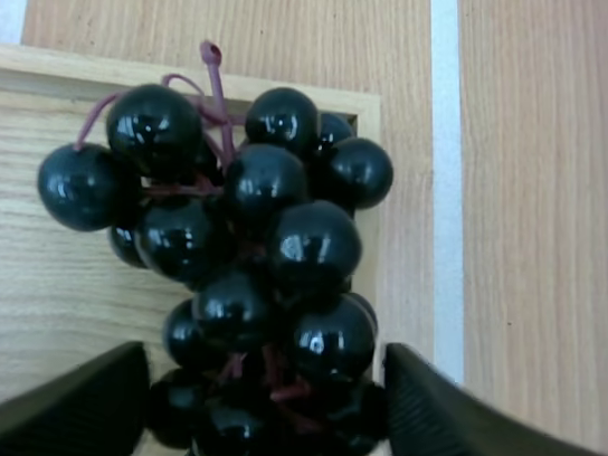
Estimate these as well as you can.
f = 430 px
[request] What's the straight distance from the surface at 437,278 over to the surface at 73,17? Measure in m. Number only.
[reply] 0.160
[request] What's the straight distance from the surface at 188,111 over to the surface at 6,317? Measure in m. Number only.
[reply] 0.085
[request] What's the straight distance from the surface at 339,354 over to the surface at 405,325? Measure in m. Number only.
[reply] 0.068
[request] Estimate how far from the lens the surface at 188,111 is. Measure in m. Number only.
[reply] 0.104
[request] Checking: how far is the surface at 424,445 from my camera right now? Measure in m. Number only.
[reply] 0.082
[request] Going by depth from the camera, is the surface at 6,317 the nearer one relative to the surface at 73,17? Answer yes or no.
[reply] yes
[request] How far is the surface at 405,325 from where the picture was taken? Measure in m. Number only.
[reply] 0.152
